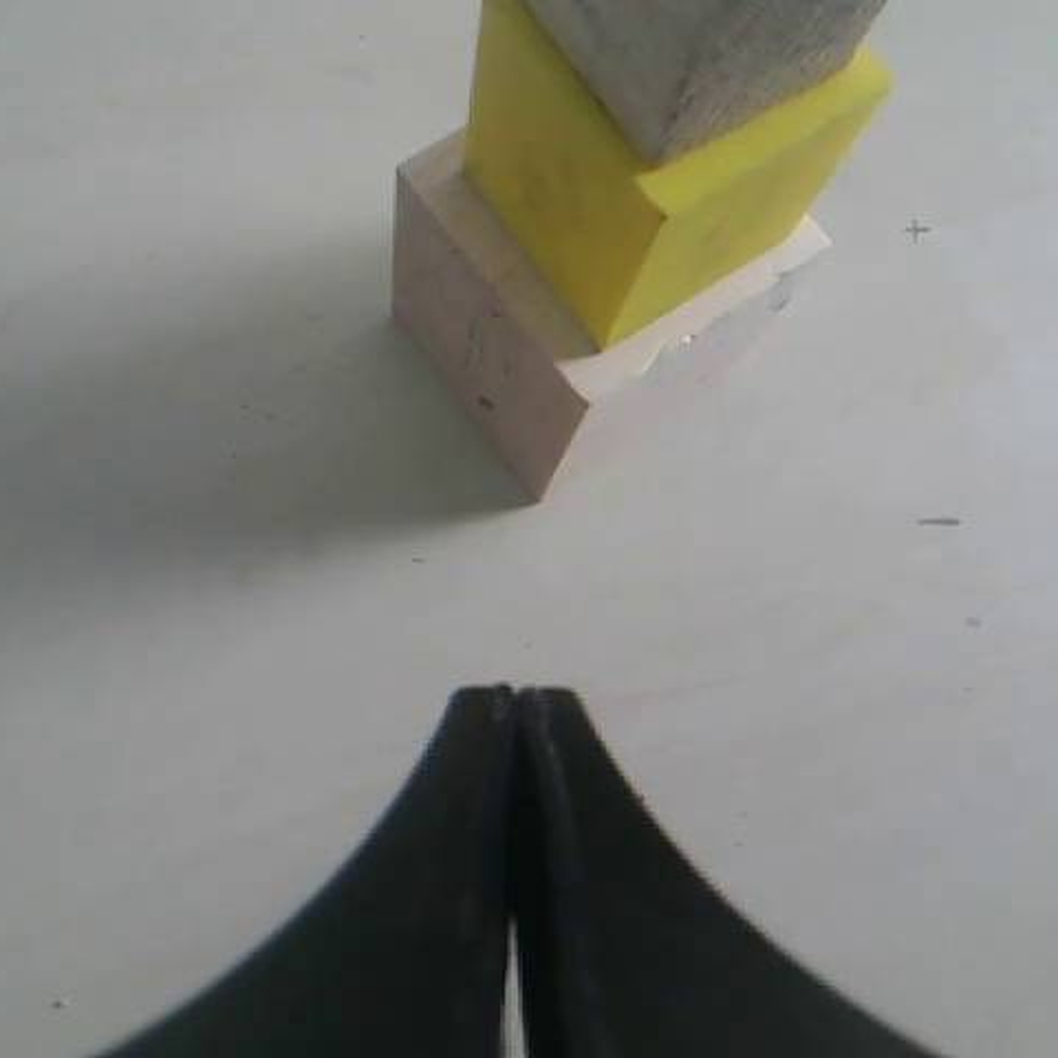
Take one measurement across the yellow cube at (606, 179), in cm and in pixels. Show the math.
Physical size ≈ 8.0 cm
Edge pixels: (466, 160), (807, 208)
Size in the image = √((807 − 466)² + (208 − 160)²) = 344 px
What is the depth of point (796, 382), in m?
0.35
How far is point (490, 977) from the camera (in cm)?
7.0
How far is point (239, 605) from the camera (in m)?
0.30
